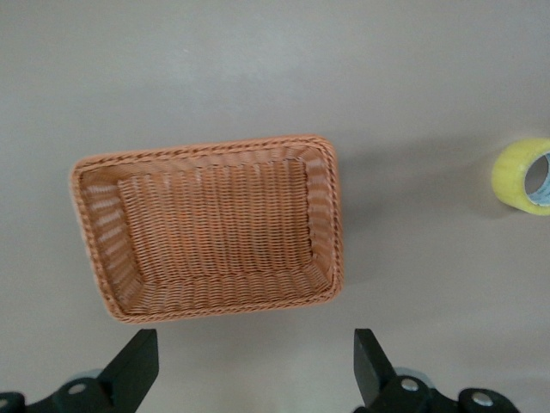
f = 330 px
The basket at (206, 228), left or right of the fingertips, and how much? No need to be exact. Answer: My estimate is 4 inches left.
